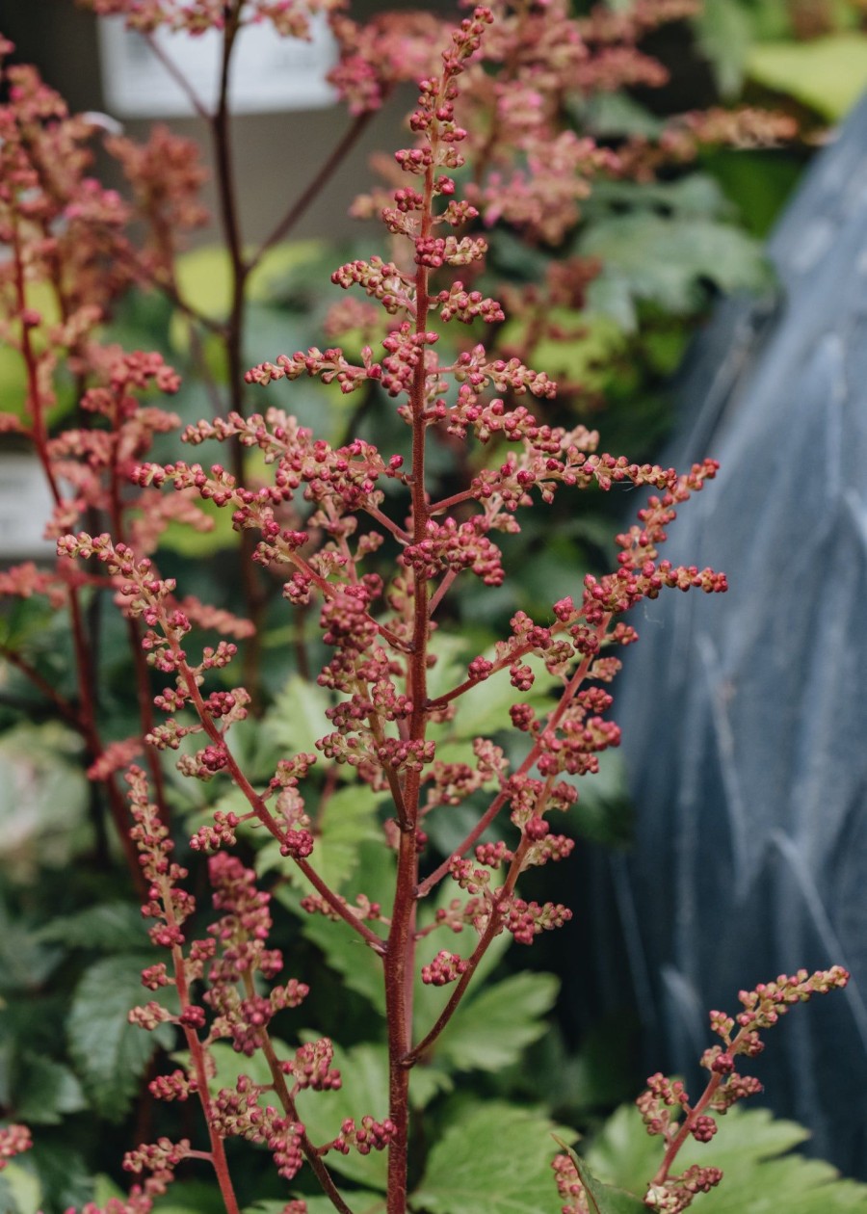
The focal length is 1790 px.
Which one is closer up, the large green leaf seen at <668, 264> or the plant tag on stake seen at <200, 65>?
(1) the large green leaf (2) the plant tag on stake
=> (1) the large green leaf
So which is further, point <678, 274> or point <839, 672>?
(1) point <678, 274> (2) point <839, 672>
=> (1) point <678, 274>
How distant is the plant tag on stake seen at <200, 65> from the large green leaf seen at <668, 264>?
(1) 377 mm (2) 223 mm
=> (2) 223 mm
